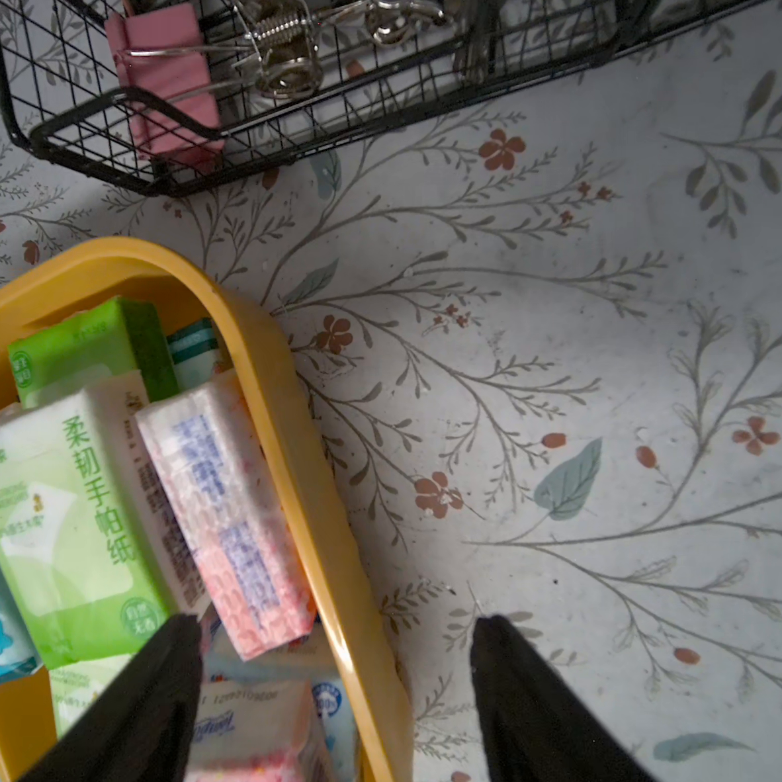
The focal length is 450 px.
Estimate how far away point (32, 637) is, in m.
0.142
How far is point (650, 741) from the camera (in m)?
0.177
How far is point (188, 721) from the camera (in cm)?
8.9
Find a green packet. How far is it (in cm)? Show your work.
Position in the image: (106, 341)
Opposite edges: (15, 382), (165, 341)
Apparent span = √((165 − 15)² + (382 − 341)²) = 156 px
Actual span ≈ 5.7 cm
Distance from the camera = focal length × actual span ÷ apparent span = 450 × 5.7 ÷ 156 = 16.4 cm
